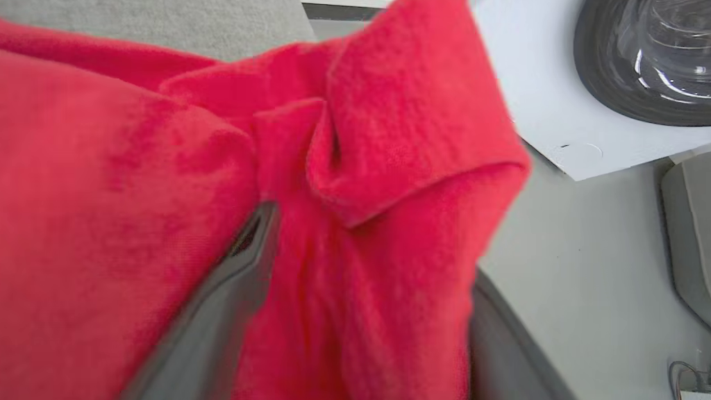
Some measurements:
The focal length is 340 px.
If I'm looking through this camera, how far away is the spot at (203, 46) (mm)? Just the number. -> 131
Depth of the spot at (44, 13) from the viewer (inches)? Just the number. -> 3.9
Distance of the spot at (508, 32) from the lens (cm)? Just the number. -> 56.4
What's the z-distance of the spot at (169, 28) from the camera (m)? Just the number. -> 0.124
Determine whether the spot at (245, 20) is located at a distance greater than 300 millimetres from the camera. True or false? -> False.
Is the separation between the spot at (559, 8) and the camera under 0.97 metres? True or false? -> True.
